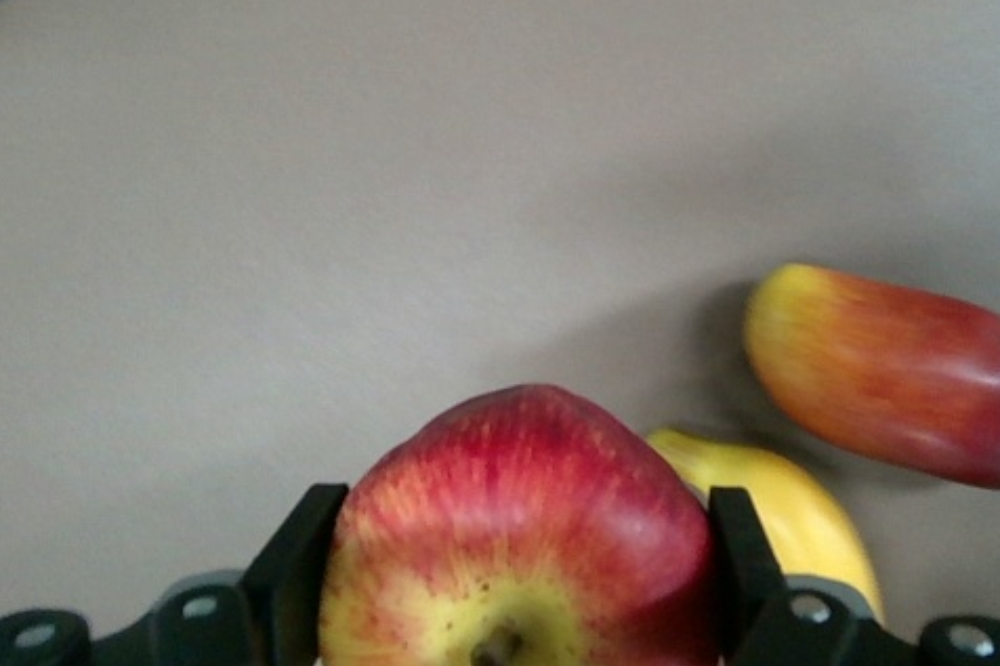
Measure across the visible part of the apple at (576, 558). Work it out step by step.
Physical span: about 6.2 cm
Edges: (330, 558), (711, 558)
Span in pixels = 711 - 330 = 381 px
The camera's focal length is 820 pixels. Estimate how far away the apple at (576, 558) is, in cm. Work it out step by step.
Distance from the camera = focal length * physical span / span in pixels = 820 * 6.2 / 381 = 13.3 cm
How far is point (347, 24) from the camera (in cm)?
34.4
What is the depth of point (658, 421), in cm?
33.2
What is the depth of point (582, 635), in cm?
12.3
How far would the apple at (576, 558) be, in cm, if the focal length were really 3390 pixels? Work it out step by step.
Distance from the camera = focal length * physical span / span in pixels = 3390 * 6.2 / 381 = 55.2 cm
